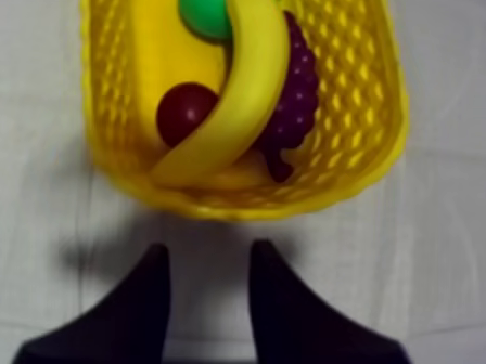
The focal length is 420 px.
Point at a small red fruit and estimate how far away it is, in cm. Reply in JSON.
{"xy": [184, 112], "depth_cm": 26.7}
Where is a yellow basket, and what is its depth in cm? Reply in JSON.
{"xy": [122, 163], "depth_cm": 22.2}
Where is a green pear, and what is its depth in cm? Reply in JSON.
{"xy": [203, 0], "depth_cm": 26.9}
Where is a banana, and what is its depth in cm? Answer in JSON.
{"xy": [235, 87], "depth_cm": 23.1}
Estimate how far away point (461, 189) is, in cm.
34.3
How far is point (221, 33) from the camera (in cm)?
28.6
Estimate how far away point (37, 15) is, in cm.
30.0
